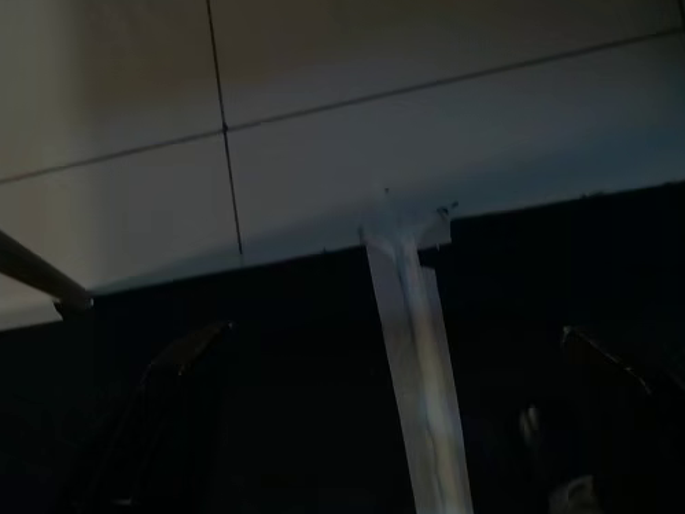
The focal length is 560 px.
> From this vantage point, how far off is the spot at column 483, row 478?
61.0 cm
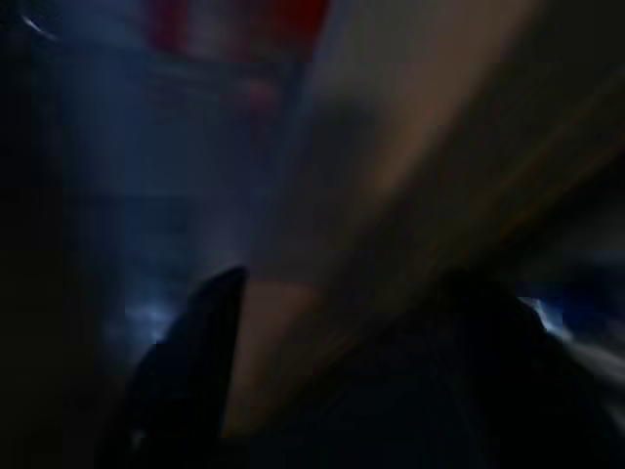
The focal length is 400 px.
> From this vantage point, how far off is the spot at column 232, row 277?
10.1 cm
